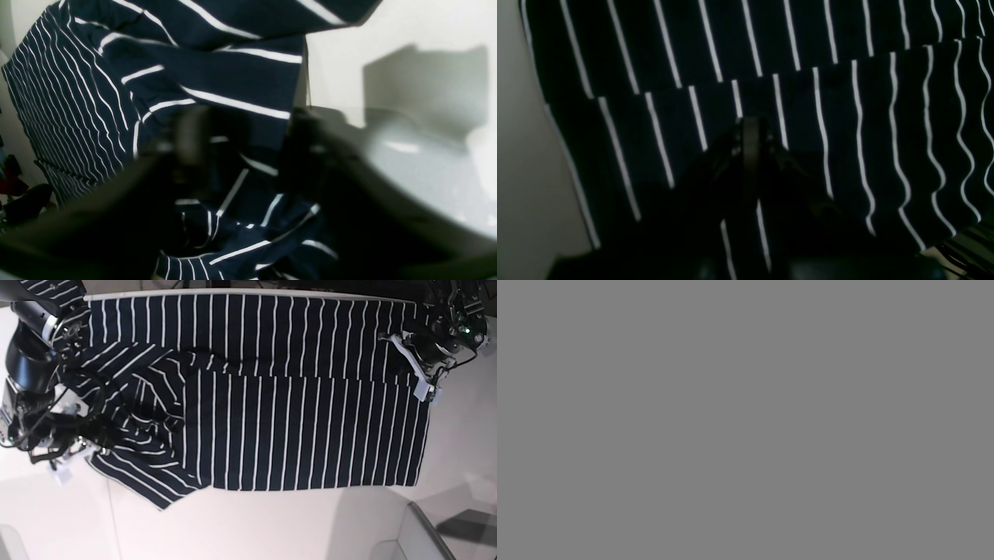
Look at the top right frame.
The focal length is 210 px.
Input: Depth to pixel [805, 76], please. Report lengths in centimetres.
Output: Approximately 15.2cm.
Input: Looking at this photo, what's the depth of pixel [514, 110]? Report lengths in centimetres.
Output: Close to 12.7cm.
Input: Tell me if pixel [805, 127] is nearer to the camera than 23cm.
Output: yes
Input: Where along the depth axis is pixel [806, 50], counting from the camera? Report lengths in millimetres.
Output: Maybe 150mm.
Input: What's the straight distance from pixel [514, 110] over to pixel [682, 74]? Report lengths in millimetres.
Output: 105mm or so.
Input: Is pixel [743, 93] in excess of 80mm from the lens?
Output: yes
